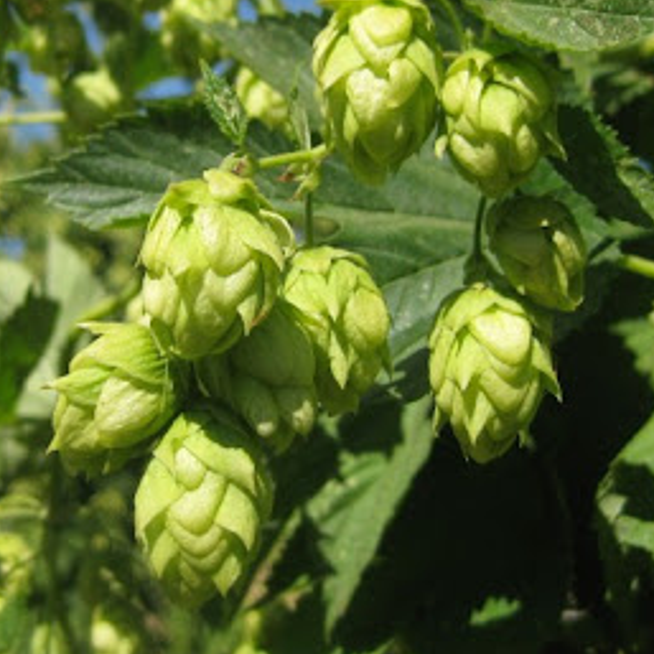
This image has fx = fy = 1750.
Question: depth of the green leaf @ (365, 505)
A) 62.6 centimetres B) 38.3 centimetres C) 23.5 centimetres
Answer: B

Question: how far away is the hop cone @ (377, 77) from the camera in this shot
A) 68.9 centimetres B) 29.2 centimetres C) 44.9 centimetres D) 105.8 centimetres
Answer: B

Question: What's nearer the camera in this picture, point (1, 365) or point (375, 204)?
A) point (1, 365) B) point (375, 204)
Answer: B

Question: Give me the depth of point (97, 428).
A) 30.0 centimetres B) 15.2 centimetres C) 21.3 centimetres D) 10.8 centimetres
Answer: A

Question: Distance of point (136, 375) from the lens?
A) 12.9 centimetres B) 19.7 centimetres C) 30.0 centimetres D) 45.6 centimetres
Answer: C

